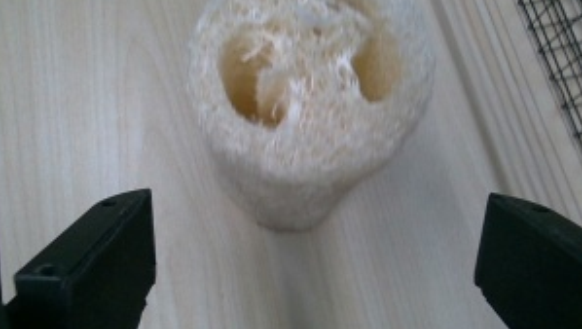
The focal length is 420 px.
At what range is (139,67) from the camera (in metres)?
0.193

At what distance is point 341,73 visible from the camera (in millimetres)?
99

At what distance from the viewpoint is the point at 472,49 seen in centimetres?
19.9

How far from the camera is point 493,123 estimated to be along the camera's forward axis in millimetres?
189

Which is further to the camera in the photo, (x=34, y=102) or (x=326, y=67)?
(x=34, y=102)

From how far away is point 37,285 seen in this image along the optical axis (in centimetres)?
5.9

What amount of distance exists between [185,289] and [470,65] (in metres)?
0.159

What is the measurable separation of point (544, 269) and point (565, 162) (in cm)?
13.1

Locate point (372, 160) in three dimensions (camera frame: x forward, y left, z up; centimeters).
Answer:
(10.2, -1.9, 0.1)

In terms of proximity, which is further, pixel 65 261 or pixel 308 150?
pixel 308 150

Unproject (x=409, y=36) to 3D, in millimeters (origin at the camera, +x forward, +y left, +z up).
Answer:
(100, -27, 30)

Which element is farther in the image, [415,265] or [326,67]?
[415,265]

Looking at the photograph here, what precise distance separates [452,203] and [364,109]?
0.099 meters

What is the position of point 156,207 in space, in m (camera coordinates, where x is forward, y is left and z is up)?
(0.176, 0.057, -0.018)

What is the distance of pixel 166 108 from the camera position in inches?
7.40

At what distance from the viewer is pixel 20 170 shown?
0.179 metres

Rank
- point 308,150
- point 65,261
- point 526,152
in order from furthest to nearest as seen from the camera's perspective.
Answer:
point 526,152
point 308,150
point 65,261

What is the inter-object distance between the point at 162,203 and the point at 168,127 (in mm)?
34

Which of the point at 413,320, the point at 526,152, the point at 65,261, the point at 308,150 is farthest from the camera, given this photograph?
the point at 526,152

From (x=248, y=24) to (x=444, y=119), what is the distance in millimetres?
118

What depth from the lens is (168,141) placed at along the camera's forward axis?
0.184m

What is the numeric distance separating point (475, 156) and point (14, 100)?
0.207 m

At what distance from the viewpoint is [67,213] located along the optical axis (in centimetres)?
17.4
